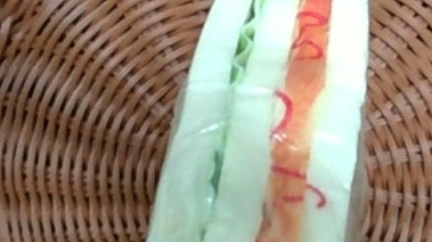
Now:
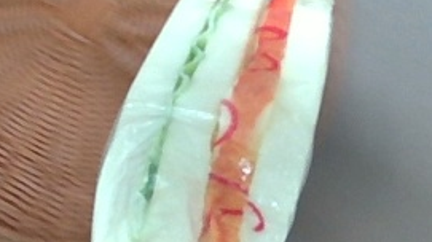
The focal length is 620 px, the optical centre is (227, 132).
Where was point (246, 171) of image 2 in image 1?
moved
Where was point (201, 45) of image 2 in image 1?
moved
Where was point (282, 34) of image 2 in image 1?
moved
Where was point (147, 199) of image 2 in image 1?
moved
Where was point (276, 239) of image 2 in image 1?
moved
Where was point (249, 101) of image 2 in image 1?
moved
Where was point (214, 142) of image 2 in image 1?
moved
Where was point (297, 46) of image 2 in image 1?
moved
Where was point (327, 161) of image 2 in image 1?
out of view
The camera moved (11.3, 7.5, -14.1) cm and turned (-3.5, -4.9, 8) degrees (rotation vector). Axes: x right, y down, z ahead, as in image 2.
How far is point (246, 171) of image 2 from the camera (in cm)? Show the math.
Match in image 1: it moved, so can't triangulate
Depth by eye ~ 14.6 cm
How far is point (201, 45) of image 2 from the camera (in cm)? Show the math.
Match in image 1: it moved, so can't triangulate
Depth by eye ~ 16.7 cm
